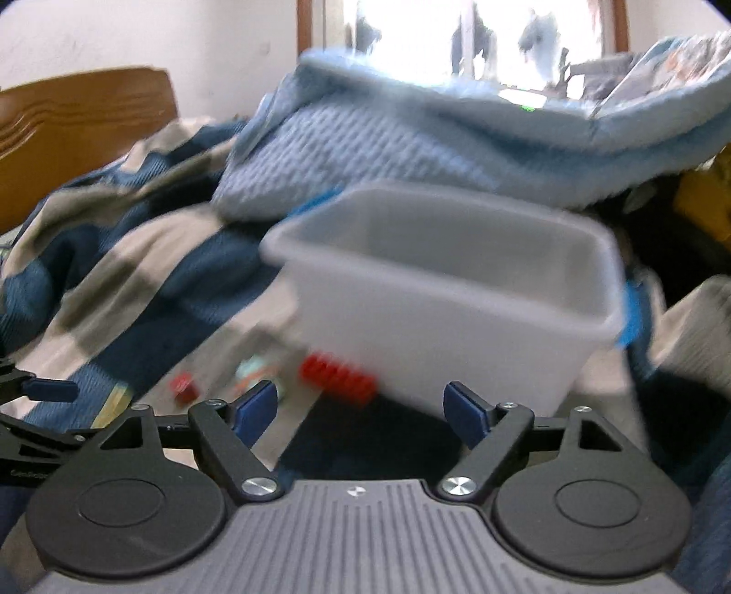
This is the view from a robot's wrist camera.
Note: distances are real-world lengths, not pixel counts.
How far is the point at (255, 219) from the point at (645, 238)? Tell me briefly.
Somewhere around 555 mm.
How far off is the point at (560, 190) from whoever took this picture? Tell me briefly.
354 mm.
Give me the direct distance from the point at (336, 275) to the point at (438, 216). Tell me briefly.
About 171 mm, straight-line.
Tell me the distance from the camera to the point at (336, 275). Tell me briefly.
I'd say 229 mm.
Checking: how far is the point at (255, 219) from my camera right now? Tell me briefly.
It's roughly 460 mm from the lens.
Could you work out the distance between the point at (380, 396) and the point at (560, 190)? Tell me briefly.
Just about 326 mm.
